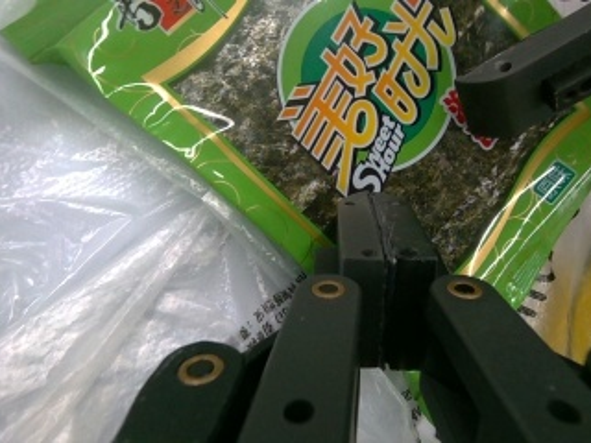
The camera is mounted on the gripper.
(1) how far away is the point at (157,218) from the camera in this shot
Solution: roughly 4.3 inches
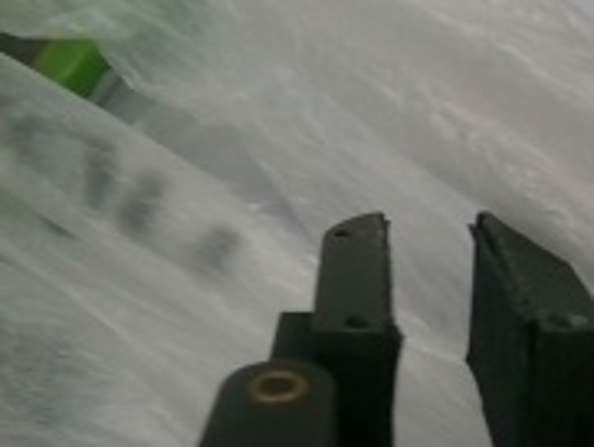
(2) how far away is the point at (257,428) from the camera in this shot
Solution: roughly 2.5 inches
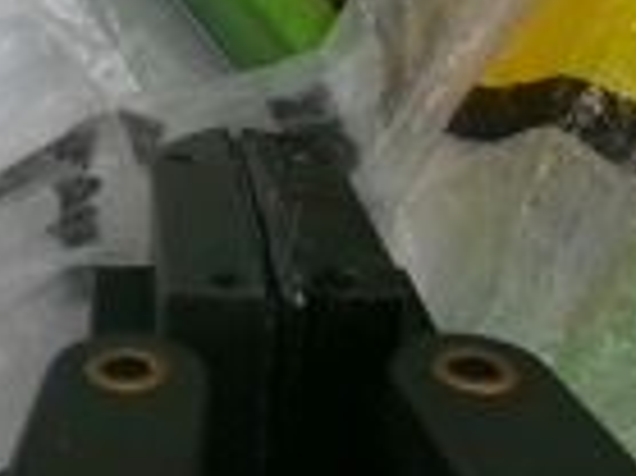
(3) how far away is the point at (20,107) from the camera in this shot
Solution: roughly 4.3 inches
